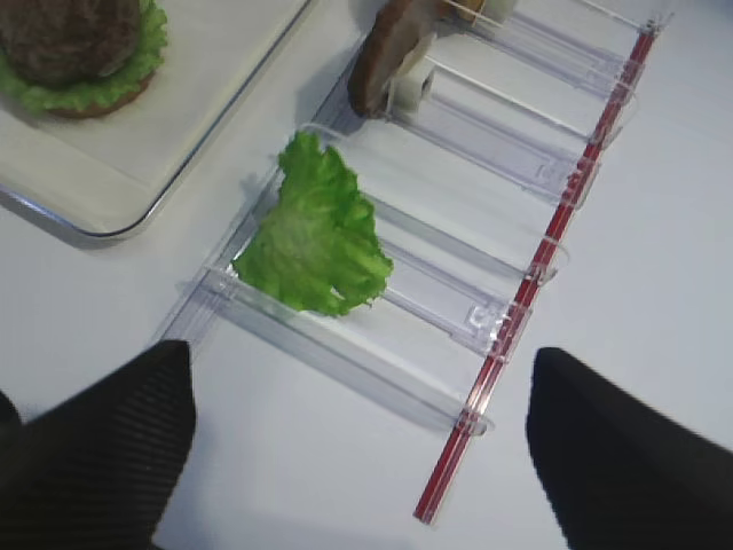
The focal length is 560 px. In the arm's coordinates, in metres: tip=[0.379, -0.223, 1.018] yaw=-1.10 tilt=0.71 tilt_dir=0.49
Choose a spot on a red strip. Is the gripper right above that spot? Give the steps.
Red strip: at (454, 452)
Going straight down, the gripper lands at: (371, 422)
Error right in the picture ≈ 0.047 m
Error up in the picture ≈ -0.016 m
Picture right, in the arm's axes = (cos(yaw), sin(yaw)) = (cos(-1.10), sin(-1.10)) = (0.454, -0.891)
Picture up, in the arm's axes = (-sin(yaw), cos(yaw)) = (0.891, 0.454)
Move = error right · picture right + error up · picture up = 0.047 · (0.454, -0.891) + (-0.016) · (0.891, 0.454) = (0.007, -0.049) m
New position = tip + move = (0.379, -0.223) + (0.007, -0.049) = (0.386, -0.272) m
Distance to move = √(0.007² + (-0.049)²) = 0.049 m
Lined up (within 0.02 m)? 0.049 ≥ 0.02, so no
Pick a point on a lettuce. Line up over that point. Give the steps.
Lettuce: at (314, 257)
Going straight down, the gripper lands at: (371, 422)
Error right in the picture ≈ -0.031 m
Error up in the picture ≈ 0.083 m
Picture right, in the arm's axes = (cos(yaw), sin(yaw)) = (cos(-1.10), sin(-1.10)) = (0.454, -0.891)
Picture up, in the arm's axes = (-sin(yaw), cos(yaw)) = (0.891, 0.454)
Move = error right · picture right + error up · picture up = -0.031 · (0.454, -0.891) + 0.083 · (0.891, 0.454) = (0.060, 0.065) m
New position = tip + move = (0.379, -0.223) + (0.060, 0.065) = (0.439, -0.158) m
Distance to move = √(0.060² + 0.065²) = 0.088 m
Lined up to begin with (within 0.02 m)? 0.088 ≥ 0.02, so no
